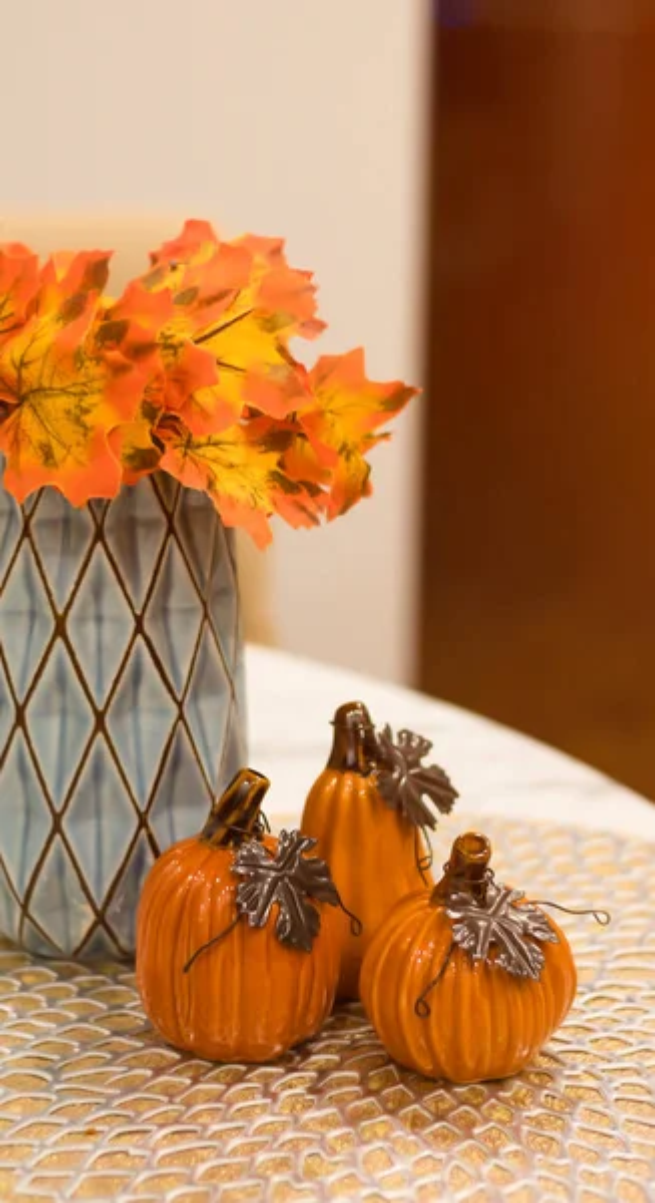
Quick check: width of the metal leaf ornament @ (285,889)? No need to be exact.
Around 2 in across.

how big is the orange ceramic pumpkin @ (373,825) lengthwise
No need to be exact.
Best guess, 5 in.

I'd like to know the width of the orange autumn leaf @ (237,321). No need to be exact.
Probably around 3 in.

How much is the distance from the metal leaf ornament @ (285,889) to the orange ceramic pumpkin @ (373,825)? No need to be exact.
It comes to 3 in.

